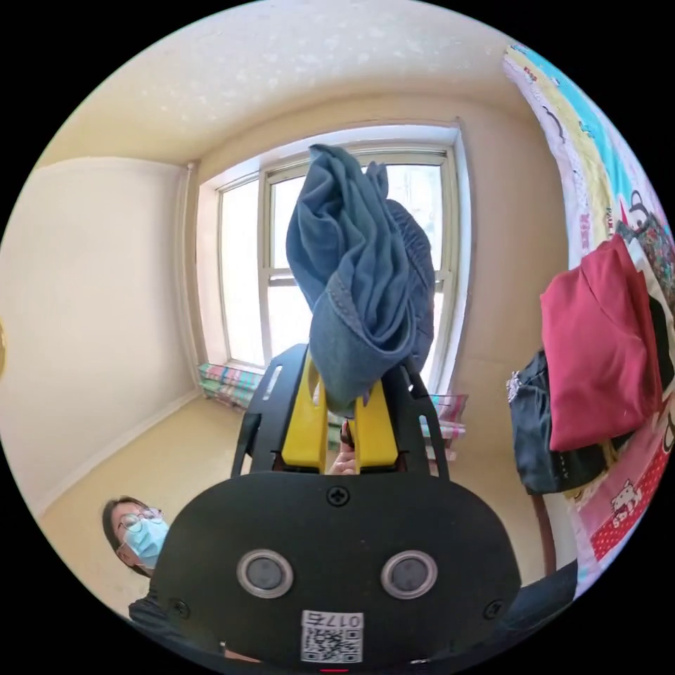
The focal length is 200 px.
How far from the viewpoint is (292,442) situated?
65 millimetres

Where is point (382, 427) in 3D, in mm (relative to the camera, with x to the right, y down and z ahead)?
(17, 31, 69)

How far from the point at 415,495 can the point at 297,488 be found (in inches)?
1.30

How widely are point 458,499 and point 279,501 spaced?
0.05 m

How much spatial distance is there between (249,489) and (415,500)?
4.7cm

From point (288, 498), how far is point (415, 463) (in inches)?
1.64

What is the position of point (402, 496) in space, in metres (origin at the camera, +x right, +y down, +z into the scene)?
(0.018, 0.041, 0.043)

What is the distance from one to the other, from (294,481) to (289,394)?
3.9 centimetres

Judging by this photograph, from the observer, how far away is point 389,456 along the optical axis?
0.06 metres

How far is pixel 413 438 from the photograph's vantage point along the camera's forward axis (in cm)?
6.4

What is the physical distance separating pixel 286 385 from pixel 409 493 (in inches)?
2.50

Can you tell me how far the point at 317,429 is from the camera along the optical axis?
69 millimetres

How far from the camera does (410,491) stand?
4.4cm

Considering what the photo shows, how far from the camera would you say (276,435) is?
0.07 m

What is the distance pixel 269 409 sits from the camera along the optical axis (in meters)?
0.07

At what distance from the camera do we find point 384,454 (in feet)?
0.20

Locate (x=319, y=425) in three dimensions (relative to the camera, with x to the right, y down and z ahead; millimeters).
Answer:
(-7, 30, 70)

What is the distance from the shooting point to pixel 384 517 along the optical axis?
0.128 feet
